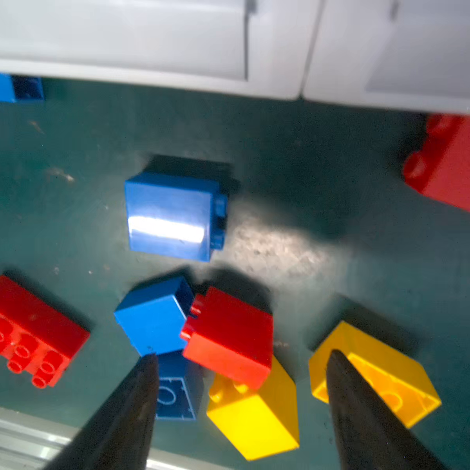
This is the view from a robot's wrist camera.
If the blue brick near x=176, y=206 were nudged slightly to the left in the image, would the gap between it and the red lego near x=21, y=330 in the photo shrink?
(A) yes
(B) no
A
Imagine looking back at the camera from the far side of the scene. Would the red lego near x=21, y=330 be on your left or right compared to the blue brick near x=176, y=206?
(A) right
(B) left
A
